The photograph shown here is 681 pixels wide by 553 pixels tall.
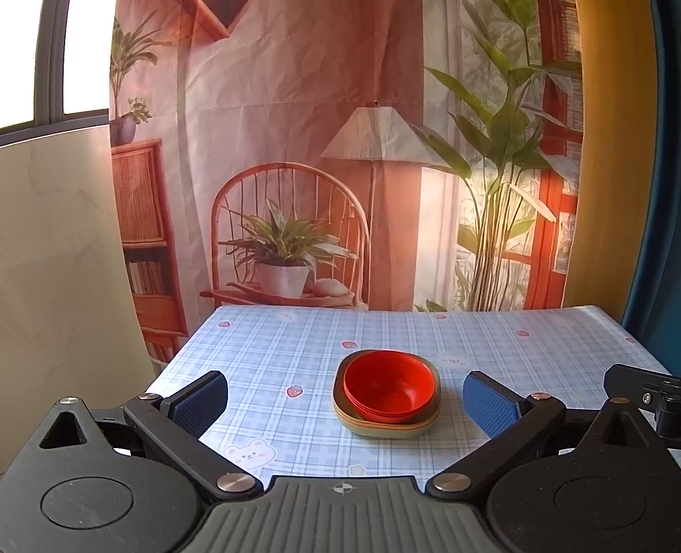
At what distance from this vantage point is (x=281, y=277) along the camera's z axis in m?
0.900

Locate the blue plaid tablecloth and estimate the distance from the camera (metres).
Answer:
[263,349], 0.669 metres

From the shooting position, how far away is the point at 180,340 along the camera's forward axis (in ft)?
3.419

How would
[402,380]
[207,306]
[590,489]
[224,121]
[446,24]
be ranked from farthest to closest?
1. [207,306]
2. [224,121]
3. [446,24]
4. [402,380]
5. [590,489]

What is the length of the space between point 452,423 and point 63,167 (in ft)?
3.818

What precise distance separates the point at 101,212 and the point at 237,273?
522mm

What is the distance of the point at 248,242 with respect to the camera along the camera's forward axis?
879mm

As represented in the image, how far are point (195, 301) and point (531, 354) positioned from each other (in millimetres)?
849

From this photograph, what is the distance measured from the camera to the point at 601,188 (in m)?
0.731

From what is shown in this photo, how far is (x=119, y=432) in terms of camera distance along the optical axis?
8.5 cm

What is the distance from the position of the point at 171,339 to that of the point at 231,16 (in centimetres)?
92.1

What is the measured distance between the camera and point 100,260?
3.243 ft

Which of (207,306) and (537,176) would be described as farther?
(207,306)

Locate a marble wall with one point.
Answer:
(32, 274)

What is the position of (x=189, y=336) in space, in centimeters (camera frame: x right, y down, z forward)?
(-45.2, 17.7, 102.8)

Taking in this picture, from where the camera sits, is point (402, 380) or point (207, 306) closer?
point (402, 380)

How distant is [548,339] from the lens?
0.644 meters

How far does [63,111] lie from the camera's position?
2.874 ft

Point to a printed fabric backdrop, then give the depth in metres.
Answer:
(326, 152), 0.766 metres

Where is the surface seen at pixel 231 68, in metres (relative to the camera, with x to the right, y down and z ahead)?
(-0.246, -0.469, 0.706)
